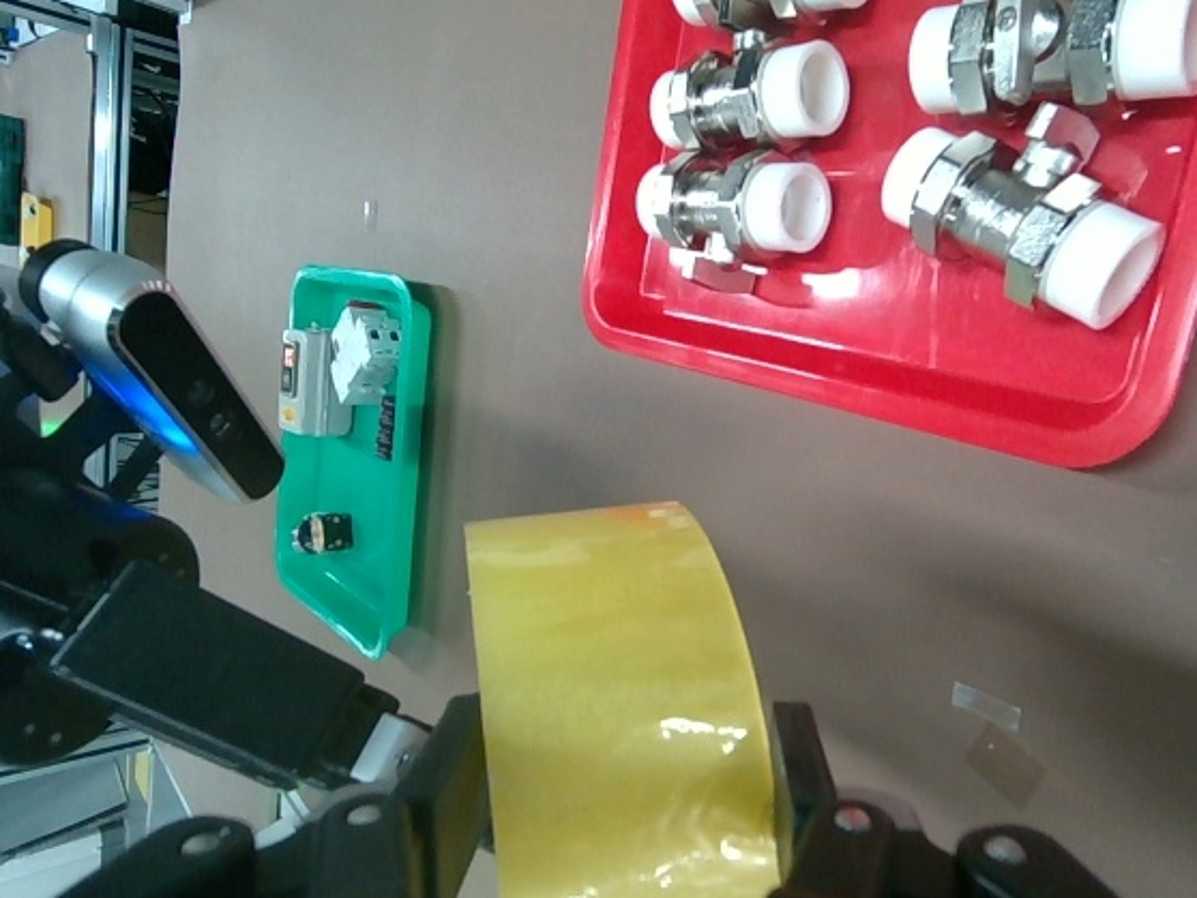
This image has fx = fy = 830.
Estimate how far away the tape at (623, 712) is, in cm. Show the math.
Actual size ≈ 4.7 cm
Edge pixels: (487, 747), (763, 720)
Size in pixels = √((763 - 487)² + (747 - 720)²) = 277 px
Depth = focal length × actual size / size in pixels = 830 × 4.7 / 277 = 14.1 cm
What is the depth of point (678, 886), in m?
0.139
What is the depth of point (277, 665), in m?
0.262
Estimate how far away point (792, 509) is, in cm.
43.0
